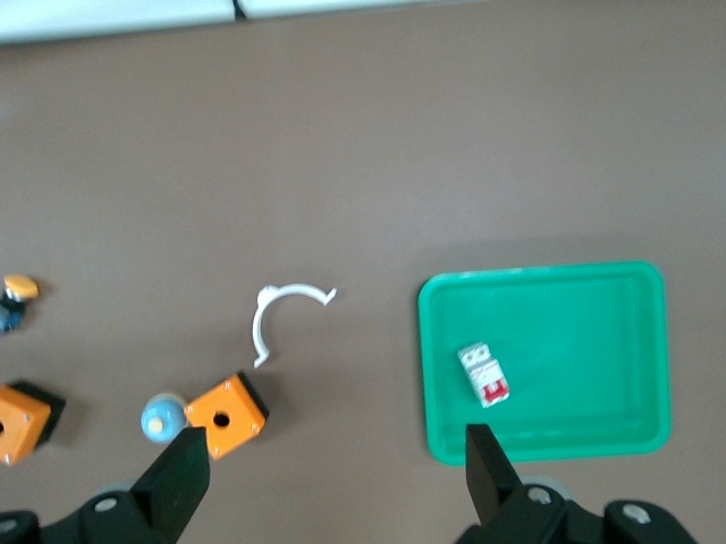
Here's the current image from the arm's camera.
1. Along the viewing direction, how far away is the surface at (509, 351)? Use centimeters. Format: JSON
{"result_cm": 61.9}
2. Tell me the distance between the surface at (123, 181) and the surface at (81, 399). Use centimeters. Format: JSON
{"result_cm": 32.3}
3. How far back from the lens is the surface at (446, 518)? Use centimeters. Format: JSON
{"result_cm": 63.2}
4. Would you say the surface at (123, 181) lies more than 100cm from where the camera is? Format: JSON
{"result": false}
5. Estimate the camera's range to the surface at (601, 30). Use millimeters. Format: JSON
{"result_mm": 599}
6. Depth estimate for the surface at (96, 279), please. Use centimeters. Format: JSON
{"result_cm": 62.7}
